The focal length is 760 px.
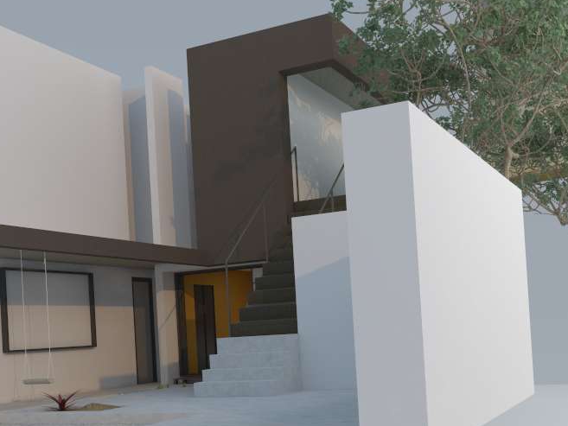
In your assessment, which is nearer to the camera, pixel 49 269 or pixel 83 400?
pixel 83 400

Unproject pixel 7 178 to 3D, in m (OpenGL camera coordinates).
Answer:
(-4.24, 0.51, -12.06)

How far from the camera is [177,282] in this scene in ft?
46.5

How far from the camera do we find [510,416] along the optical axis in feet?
37.8

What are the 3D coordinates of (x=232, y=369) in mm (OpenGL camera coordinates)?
(-661, -1975, -9541)

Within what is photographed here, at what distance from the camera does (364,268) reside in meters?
5.18

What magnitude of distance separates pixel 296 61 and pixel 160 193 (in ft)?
11.5

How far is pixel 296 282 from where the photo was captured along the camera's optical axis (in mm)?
9879

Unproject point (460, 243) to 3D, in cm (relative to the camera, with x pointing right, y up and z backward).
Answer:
(141, -24, -606)

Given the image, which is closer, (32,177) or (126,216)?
(32,177)

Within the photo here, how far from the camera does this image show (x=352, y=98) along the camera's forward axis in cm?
1511

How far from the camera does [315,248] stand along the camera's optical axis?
9.81 meters

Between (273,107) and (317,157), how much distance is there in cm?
150

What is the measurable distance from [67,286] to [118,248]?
222cm

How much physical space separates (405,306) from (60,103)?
9823mm

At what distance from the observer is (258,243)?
12655 millimetres

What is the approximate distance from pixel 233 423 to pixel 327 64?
7.60 metres

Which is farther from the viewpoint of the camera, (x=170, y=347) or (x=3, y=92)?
(x=170, y=347)

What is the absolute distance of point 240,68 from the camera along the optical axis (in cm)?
1318

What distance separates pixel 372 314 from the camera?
511cm

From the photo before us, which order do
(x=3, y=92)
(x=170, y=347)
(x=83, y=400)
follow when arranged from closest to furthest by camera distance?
1. (x=83, y=400)
2. (x=3, y=92)
3. (x=170, y=347)

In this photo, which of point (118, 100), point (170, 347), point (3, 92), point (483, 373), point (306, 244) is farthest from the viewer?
point (118, 100)

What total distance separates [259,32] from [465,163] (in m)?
7.33
